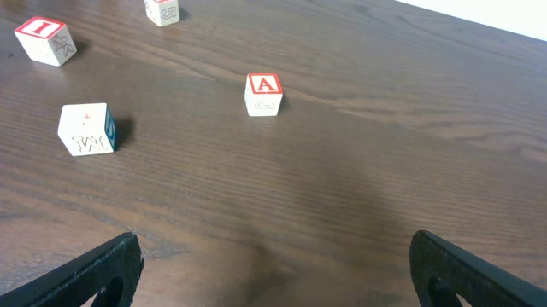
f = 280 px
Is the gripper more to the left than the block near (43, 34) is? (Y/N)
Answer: N
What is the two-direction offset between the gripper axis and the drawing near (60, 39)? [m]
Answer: Left by 0.202 meters, up by 0.061 meters
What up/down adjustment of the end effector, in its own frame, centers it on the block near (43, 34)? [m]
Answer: Up by 0.065 meters
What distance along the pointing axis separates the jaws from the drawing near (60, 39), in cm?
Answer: 20.9 centimeters
